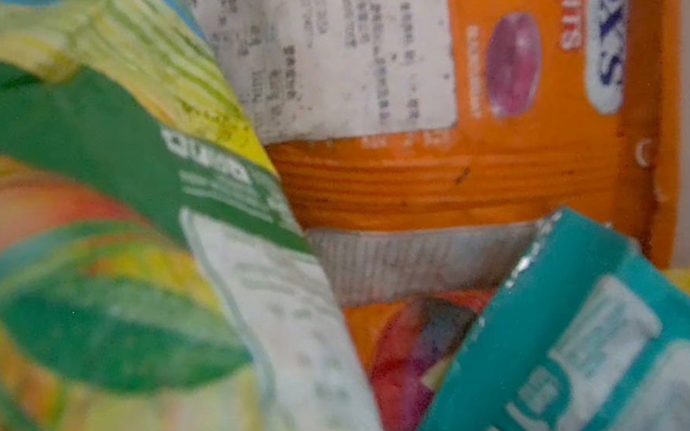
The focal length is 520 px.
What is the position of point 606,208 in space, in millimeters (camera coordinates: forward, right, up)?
(119, 51, 2)

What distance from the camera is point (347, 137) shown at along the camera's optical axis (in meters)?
0.100

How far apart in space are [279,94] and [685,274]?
0.088 meters

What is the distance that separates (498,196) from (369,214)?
2.6 cm

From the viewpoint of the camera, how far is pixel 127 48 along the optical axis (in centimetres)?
6.7

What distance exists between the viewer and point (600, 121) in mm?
114

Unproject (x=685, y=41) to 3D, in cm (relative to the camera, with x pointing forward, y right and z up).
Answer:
(11.8, 6.6, 3.4)

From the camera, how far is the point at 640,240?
124mm

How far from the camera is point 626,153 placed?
11.8cm

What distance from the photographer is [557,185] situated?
114 mm

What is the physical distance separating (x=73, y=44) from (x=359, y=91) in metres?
0.054

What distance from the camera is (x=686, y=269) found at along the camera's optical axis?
0.122 m

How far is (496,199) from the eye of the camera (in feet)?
0.361

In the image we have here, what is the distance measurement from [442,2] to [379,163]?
0.030m

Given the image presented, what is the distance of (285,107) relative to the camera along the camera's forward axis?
0.098 metres

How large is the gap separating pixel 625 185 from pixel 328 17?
2.74 inches

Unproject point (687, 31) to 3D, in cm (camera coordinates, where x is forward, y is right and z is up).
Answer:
(11.8, 6.7, 3.5)
